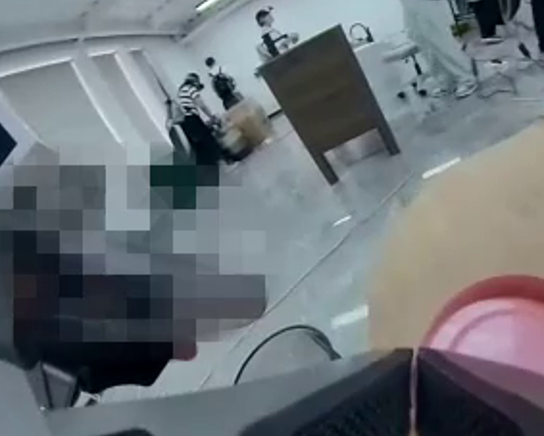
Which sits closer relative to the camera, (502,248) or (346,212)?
(502,248)

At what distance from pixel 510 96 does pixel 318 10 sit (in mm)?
4625

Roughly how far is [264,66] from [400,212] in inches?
38.02

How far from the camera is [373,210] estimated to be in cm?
117.7

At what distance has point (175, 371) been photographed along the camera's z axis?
4.048ft

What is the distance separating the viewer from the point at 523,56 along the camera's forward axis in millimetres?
1560

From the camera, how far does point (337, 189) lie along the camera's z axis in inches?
61.66

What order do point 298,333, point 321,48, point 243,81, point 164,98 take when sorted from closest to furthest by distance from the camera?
point 298,333
point 321,48
point 164,98
point 243,81

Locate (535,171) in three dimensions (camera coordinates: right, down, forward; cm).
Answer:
(26.0, -4.9, 21.0)

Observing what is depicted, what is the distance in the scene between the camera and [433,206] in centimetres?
28.6

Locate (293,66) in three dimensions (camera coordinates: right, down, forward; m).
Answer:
(0.057, -0.727, 1.361)

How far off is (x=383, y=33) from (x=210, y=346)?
533.1cm

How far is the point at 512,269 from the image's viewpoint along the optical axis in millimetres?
165

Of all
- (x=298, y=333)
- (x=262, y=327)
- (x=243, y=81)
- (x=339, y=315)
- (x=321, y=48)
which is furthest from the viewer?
(x=243, y=81)

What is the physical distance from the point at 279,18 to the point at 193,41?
1829 millimetres

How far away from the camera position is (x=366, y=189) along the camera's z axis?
137.1cm

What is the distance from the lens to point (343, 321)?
0.837 m

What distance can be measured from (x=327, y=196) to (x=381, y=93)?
4.693 ft

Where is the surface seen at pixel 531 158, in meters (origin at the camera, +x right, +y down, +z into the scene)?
(0.275, -0.069, 0.226)

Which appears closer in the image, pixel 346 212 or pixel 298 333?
pixel 298 333

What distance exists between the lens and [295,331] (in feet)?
1.883

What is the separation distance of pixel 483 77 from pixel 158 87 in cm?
485.8
